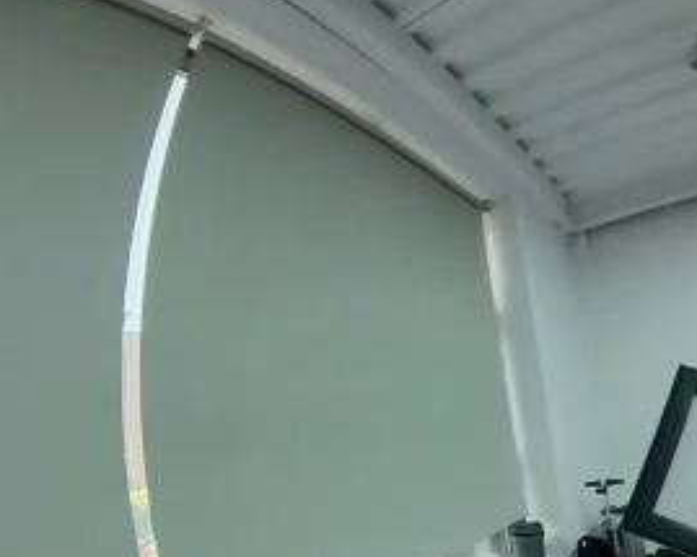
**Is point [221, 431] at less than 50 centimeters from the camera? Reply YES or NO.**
NO

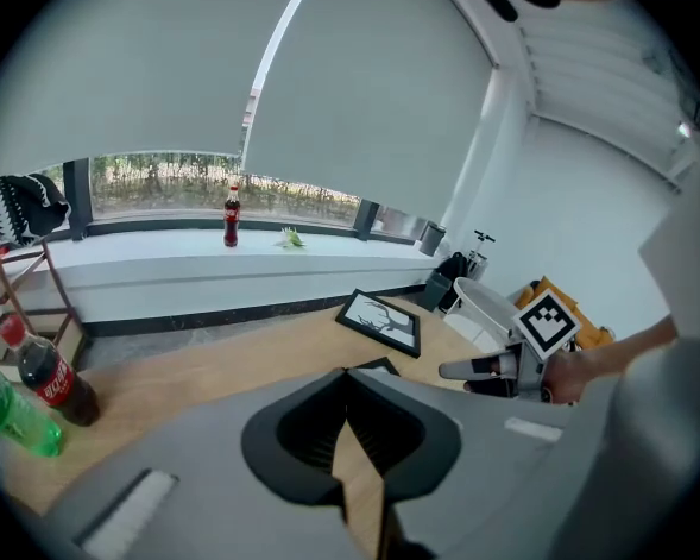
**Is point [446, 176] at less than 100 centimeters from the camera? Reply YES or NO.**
NO

